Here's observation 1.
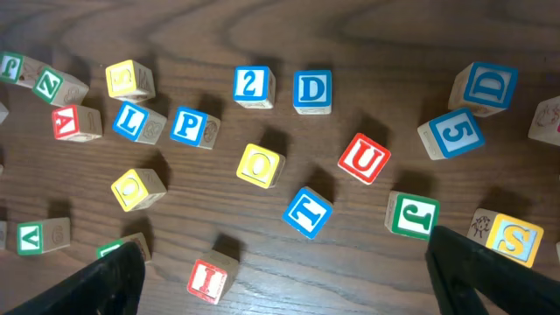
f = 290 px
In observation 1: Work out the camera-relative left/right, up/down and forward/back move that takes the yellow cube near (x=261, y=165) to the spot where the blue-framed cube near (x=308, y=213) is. Right by 38 mm, down by 37 mm, back by 10 mm
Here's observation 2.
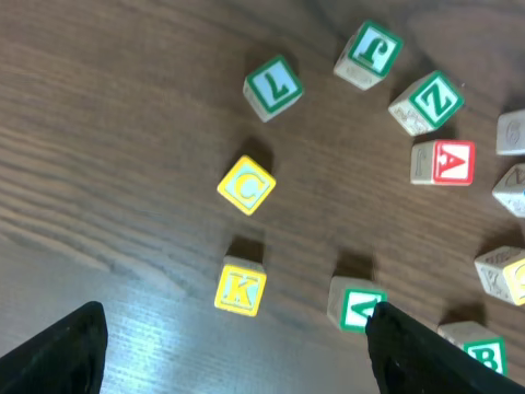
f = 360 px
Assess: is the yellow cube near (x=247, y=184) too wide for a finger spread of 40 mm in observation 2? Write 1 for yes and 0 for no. 0
